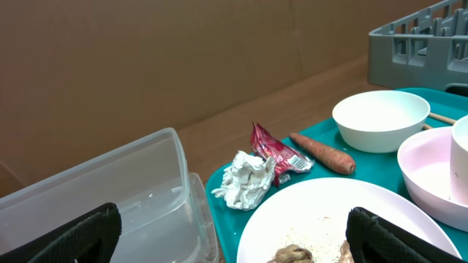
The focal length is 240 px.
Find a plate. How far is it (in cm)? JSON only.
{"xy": [324, 197], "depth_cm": 28.2}
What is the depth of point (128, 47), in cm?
52.0
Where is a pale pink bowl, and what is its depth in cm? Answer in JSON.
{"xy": [425, 149], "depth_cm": 27.1}
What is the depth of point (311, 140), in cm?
36.5
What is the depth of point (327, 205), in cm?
27.4
